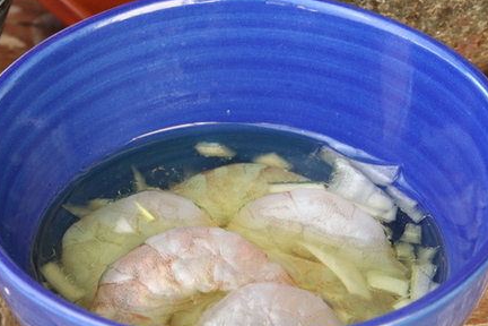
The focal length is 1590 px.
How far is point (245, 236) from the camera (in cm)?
37.8
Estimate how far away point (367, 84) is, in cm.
40.1
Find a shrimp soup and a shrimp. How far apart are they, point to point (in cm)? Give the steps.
Shrimp soup: at (237, 236), depth ~ 37.0 cm
Shrimp: at (181, 279), depth ~ 36.0 cm
Offset across the image ~ 1.6 cm
Depth offset = 37.0 - 36.0 = 1.0 cm
Straight-line distance = sqrt(offset across the image**2 + depth offset**2) = sqrt(1.6**2 + 1.0**2) = 1.9 cm
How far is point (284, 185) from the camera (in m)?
0.397
